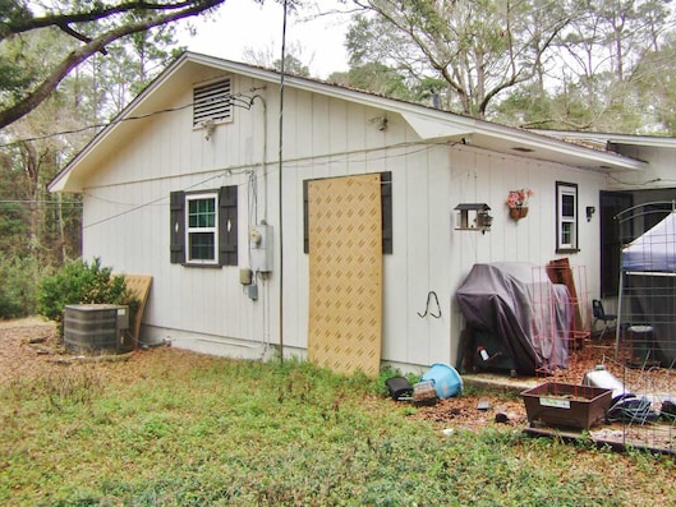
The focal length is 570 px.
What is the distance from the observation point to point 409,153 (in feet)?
22.9

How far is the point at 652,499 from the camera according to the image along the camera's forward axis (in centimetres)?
357

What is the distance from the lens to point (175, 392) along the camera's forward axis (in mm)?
7052

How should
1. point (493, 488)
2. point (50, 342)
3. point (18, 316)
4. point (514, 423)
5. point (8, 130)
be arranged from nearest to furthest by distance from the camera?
point (493, 488) < point (514, 423) < point (50, 342) < point (18, 316) < point (8, 130)

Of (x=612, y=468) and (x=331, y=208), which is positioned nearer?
(x=612, y=468)

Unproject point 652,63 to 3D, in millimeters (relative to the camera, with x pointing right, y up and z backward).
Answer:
(11597, 7026, -20668)

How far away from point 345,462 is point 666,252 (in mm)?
5236

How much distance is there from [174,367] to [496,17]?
16.0 metres

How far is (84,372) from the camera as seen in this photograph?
8458mm

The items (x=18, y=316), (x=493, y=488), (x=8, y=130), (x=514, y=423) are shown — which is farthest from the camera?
(x=8, y=130)

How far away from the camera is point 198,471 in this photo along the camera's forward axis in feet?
14.4

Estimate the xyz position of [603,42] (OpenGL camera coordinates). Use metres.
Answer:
(9.83, 7.80, -20.80)

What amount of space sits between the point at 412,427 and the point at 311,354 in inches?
113

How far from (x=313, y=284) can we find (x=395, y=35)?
579 inches

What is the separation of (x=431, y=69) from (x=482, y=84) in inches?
74.7

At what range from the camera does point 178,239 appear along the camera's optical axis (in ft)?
33.6

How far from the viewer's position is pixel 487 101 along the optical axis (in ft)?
65.2

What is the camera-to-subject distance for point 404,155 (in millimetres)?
7023

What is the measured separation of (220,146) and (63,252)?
1396 centimetres

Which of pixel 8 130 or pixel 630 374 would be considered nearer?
pixel 630 374

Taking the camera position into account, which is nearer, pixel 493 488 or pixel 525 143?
pixel 493 488

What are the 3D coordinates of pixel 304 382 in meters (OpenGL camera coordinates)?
(-0.40, -1.59, -7.09)

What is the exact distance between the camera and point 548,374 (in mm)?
6680
